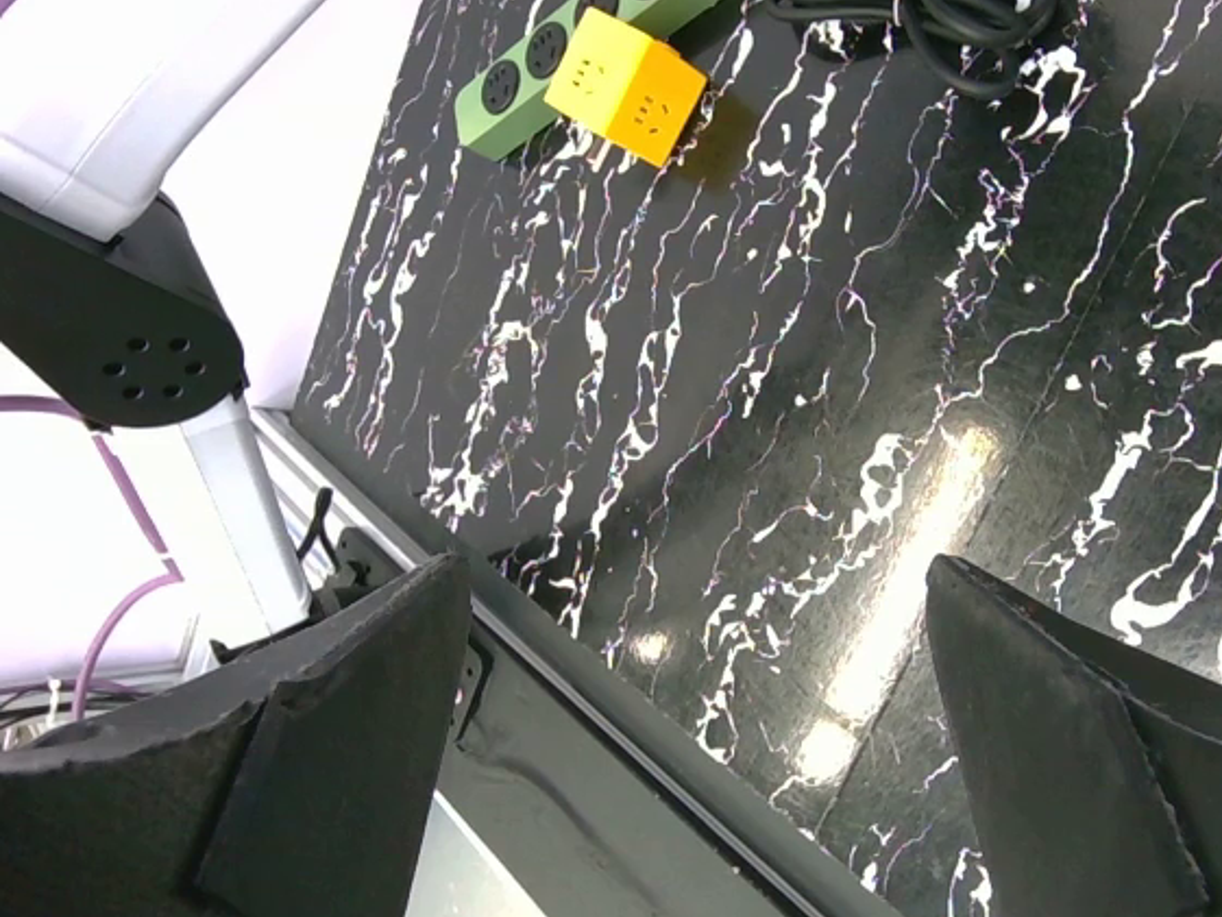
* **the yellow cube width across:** 7.7 centimeters
